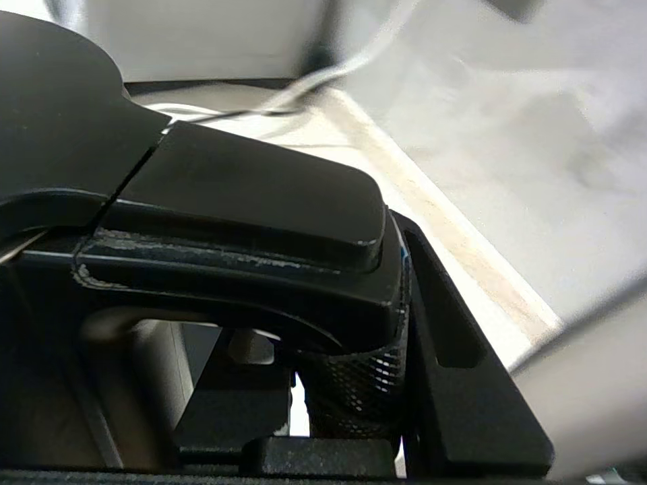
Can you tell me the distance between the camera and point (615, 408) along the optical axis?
20.44 inches

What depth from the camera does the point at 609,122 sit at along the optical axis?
1.489ft

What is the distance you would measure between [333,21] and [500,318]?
0.514 m

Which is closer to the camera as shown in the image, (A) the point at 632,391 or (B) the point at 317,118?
(A) the point at 632,391

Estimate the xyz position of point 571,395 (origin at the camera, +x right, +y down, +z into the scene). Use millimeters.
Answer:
(308, 192, 554)

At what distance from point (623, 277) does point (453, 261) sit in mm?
196

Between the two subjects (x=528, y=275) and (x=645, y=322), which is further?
(x=528, y=275)

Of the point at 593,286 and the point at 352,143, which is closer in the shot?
the point at 593,286

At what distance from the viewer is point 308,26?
688mm

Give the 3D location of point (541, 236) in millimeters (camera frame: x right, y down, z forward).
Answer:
(259, -7, 532)

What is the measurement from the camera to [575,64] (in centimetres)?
46.4

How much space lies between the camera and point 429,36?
23.15 inches

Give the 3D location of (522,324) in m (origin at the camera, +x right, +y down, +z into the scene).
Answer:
(0.251, 0.104, 0.563)

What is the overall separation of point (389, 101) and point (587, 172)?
0.944 feet

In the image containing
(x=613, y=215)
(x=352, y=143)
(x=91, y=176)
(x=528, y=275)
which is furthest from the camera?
(x=352, y=143)

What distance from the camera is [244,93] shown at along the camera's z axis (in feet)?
2.307

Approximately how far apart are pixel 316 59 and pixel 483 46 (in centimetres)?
28.9

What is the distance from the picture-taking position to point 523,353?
21.67 inches

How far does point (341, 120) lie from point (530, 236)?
0.342 meters

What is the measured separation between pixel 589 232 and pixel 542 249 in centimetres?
5.6

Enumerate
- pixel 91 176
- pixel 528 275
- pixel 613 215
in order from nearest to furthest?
pixel 91 176, pixel 613 215, pixel 528 275

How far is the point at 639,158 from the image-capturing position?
444mm

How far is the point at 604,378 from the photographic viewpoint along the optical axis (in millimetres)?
520
